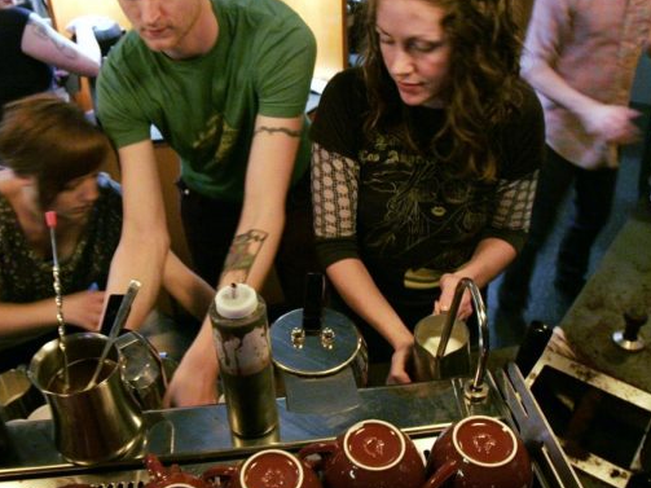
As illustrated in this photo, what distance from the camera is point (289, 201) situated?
2081 mm

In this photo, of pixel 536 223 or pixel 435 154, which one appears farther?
pixel 536 223

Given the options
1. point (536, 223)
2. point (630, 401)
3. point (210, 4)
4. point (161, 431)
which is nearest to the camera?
point (161, 431)

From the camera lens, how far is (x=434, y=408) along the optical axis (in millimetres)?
982

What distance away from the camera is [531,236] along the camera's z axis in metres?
2.76

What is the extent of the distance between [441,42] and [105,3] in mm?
2155

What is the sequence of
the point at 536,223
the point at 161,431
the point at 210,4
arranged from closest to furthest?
the point at 161,431, the point at 210,4, the point at 536,223

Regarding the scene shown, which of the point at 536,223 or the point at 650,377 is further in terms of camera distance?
the point at 536,223

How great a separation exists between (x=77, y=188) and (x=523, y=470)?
1.20m

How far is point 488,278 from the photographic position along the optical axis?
1605 millimetres

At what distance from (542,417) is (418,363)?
291 millimetres

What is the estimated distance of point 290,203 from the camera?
2.08 m

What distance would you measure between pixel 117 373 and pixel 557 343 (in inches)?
40.4

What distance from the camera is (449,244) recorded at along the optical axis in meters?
1.65

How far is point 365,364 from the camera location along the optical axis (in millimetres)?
1125

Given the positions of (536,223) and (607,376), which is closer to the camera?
(607,376)

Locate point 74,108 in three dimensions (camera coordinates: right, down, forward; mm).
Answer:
(-632, -342, 1607)

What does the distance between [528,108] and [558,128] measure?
1.11 metres

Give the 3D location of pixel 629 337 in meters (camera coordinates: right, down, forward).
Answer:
(0.65, 0.20, 1.55)

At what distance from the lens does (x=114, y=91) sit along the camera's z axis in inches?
66.1

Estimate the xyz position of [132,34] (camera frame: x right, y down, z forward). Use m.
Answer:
(-0.52, -0.57, 1.74)

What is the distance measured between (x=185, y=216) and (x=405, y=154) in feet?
3.12

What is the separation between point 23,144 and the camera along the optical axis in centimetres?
151
